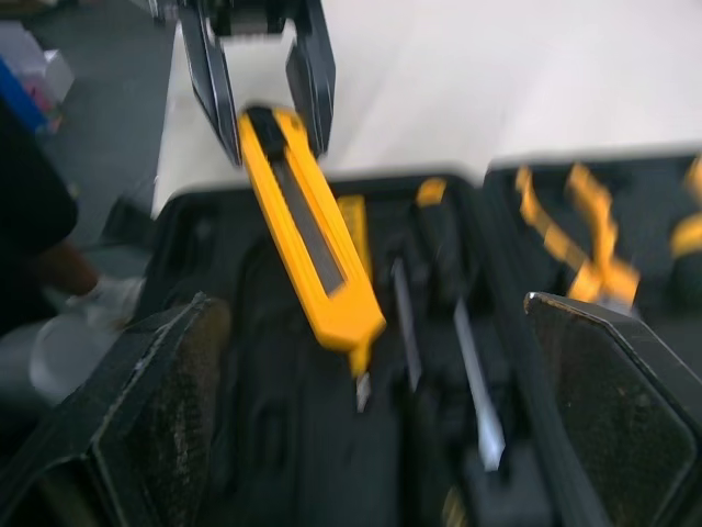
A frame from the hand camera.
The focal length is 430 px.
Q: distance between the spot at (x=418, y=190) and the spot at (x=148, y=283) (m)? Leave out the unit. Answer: 0.165
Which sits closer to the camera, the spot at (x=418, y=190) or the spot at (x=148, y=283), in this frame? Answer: spot at (x=148, y=283)
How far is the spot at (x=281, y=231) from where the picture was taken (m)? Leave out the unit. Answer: 0.194
